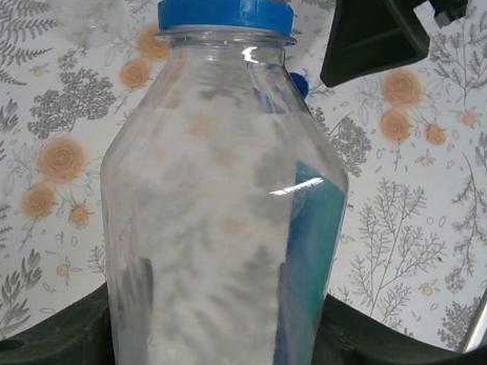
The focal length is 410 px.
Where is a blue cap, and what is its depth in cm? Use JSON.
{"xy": [181, 11], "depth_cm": 8.1}
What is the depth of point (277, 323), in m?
0.084
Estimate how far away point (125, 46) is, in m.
0.394
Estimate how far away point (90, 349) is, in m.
0.078
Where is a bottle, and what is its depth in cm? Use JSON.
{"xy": [223, 177], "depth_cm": 7.6}
